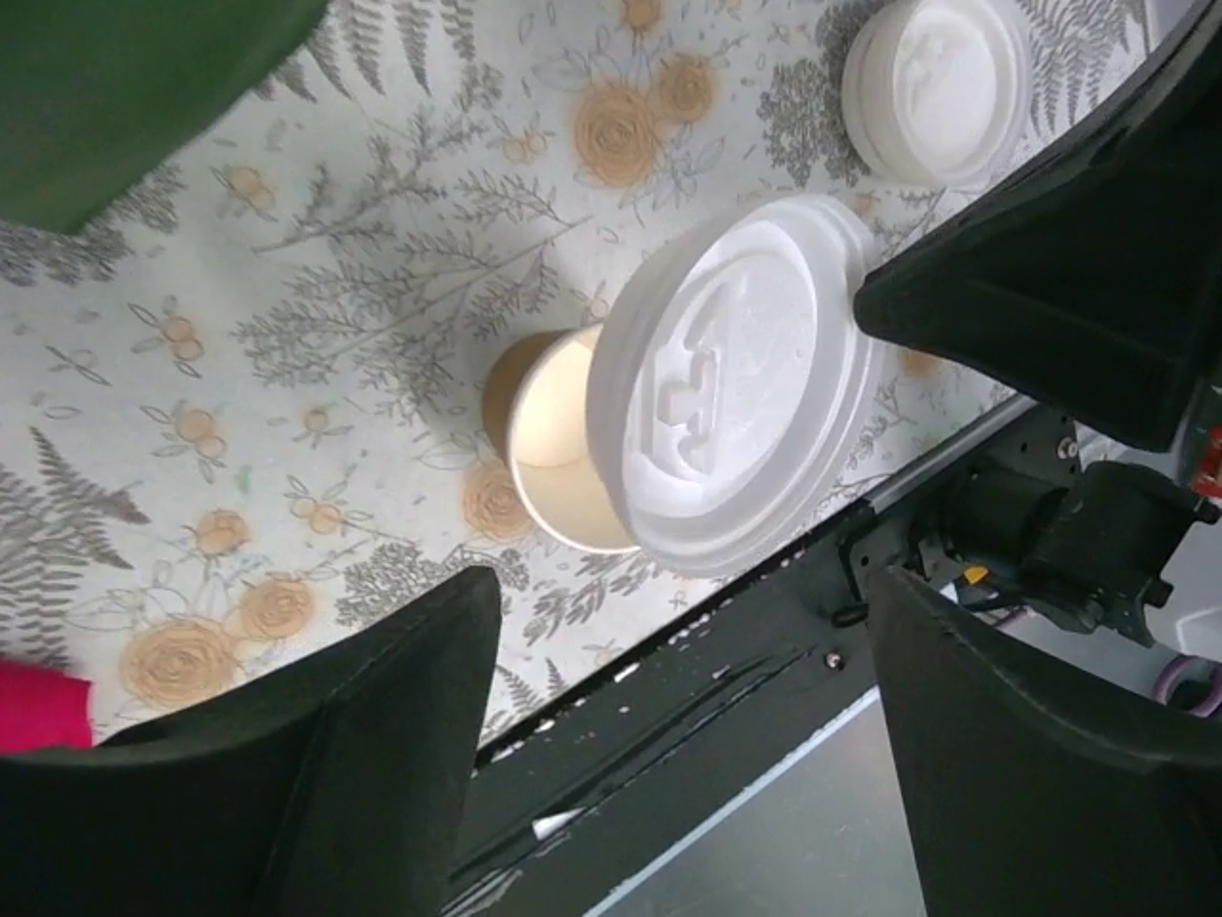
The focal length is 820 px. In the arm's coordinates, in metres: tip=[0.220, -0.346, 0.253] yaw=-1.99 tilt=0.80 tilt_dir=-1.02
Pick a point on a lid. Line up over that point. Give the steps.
Lid: pixel (737, 362)
Spot straight below the gripper: (604, 518)
Gap right in the image ≈ 0.039 m
Gap up in the image ≈ 0.032 m
Image right, in the arm's axes = (cos(yaw), sin(yaw)) = (cos(-1.99), sin(-1.99)) = (-0.407, -0.913)
Image up, in the arm's axes = (-sin(yaw), cos(yaw)) = (0.913, -0.407)
Move = gap right × image right + gap up × image up = 0.039 × (-0.407, -0.913) + 0.032 × (0.913, -0.407) = (0.013, -0.049) m
New position = tip + move = (0.220, -0.346) + (0.013, -0.049) = (0.233, -0.395) m
Distance to move = √(0.013² + (-0.049)²) = 0.051 m
Already lined up (within 0.02 m)? 0.051 ≥ 0.02, so no
